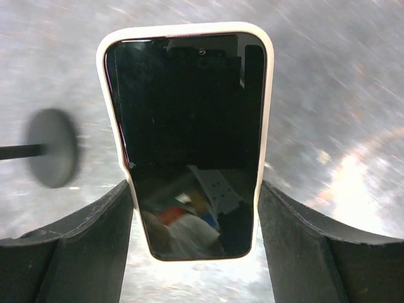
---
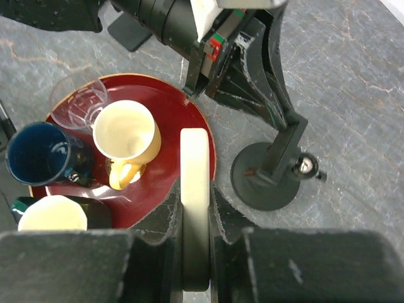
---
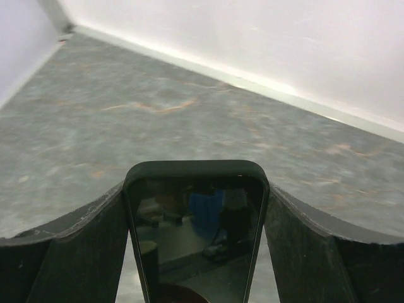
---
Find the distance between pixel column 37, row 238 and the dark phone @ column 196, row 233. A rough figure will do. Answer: 9 centimeters
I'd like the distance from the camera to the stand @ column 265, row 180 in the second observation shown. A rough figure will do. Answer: 22 centimeters
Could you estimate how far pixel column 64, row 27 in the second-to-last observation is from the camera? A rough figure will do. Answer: 20 centimeters
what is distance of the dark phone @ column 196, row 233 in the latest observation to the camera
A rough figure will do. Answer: 15 centimeters
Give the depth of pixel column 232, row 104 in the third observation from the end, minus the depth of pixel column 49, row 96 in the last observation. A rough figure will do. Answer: -38 centimeters
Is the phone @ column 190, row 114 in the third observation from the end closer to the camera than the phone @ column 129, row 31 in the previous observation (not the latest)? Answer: yes
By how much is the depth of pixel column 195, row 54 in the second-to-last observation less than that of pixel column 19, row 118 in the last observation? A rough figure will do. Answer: 30 centimeters
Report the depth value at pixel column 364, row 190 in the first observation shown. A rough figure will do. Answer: 19 centimeters
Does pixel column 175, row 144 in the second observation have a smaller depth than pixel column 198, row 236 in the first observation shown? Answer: no
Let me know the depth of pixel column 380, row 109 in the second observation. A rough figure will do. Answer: 43 centimeters
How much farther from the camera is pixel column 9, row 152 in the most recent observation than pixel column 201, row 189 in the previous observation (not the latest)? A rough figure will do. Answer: 34 centimeters
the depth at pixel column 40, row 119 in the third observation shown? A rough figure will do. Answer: 47 centimeters
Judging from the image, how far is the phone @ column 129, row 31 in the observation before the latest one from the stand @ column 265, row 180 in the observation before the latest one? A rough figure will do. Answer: 40 centimeters
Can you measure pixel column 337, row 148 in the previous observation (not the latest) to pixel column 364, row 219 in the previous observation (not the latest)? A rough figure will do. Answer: 12 centimeters
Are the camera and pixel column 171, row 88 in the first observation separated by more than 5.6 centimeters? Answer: yes
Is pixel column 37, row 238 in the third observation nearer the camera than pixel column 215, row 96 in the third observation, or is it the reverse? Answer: pixel column 37, row 238 in the third observation
